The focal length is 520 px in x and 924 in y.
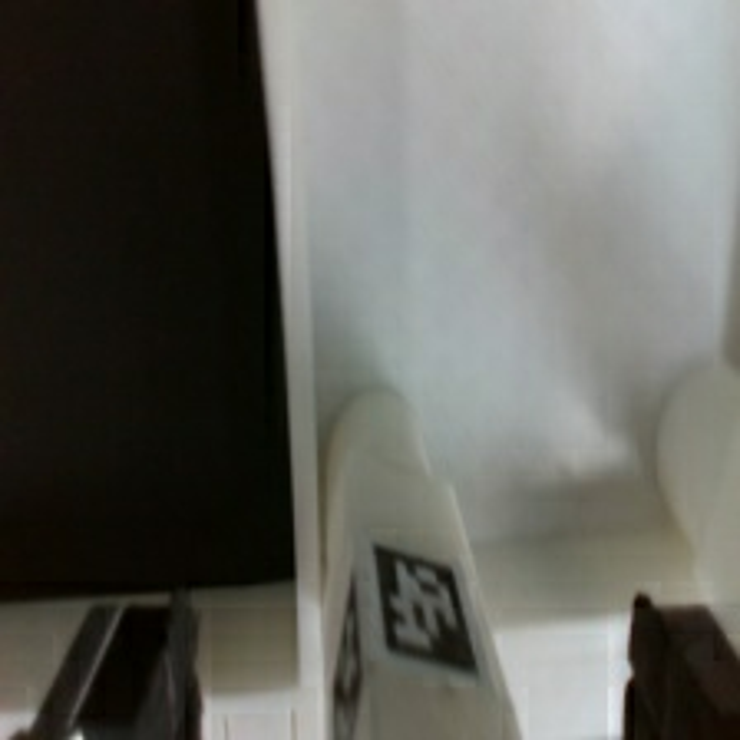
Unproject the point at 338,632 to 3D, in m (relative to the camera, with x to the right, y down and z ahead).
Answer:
(-0.009, 0.036, 0.123)

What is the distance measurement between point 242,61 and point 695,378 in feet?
0.522

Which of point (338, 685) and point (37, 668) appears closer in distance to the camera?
point (338, 685)

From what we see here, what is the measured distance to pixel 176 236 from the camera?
0.507 ft

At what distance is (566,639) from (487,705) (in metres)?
0.084

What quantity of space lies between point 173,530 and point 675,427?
17.1 cm

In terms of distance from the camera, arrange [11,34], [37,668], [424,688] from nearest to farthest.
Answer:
[424,688] → [11,34] → [37,668]

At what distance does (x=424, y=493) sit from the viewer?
13.5 centimetres

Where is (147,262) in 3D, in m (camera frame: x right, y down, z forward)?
(-0.068, -0.017, 0.155)

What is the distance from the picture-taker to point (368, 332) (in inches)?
6.57

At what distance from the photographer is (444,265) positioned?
16.5 centimetres

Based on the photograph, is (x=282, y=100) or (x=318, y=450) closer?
(x=282, y=100)

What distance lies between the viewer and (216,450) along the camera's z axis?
17.0 centimetres

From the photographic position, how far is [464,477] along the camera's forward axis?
18.2 centimetres

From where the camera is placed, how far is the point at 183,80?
0.146 metres

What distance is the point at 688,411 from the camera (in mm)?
177

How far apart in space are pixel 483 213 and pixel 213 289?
8.5 centimetres

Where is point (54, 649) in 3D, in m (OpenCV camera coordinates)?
(-0.100, 0.050, 0.164)

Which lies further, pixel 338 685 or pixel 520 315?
pixel 520 315

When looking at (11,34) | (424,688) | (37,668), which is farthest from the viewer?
(37,668)

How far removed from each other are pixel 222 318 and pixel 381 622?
8.2 cm

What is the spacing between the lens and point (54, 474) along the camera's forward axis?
0.166 meters

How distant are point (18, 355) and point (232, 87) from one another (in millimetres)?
80
